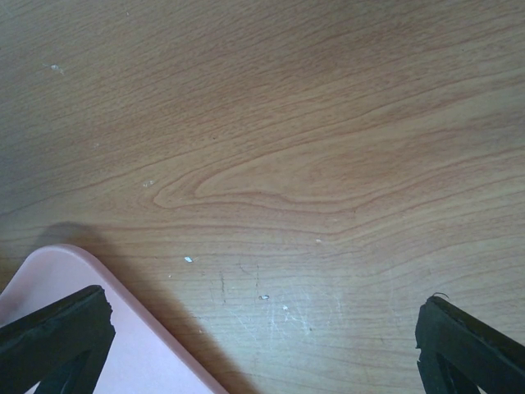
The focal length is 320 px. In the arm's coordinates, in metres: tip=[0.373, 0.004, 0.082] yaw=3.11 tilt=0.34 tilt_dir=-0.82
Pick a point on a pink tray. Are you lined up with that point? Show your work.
Pink tray: at (148, 361)
Spot straight below the gripper: (301, 234)
Offset right in the image ≈ -0.095 m
Offset up in the image ≈ -0.093 m
Image right, in the arm's axes = (cos(yaw), sin(yaw)) = (cos(3.11), sin(3.11)) = (-1.000, 0.032)
Image up, in the arm's axes = (-sin(yaw), cos(yaw)) = (-0.032, -1.000)
Move = offset right × image right + offset up × image up = -0.095 × (-1.000, 0.032) + (-0.093) × (-0.032, -1.000) = (0.098, 0.090) m
New position = tip + move = (0.373, 0.004) + (0.098, 0.090) = (0.471, 0.094) m
Length of the move = √(0.098² + 0.090²) = 0.133 m
Lined up (within 0.02 m)? 0.133 ≥ 0.02, so no
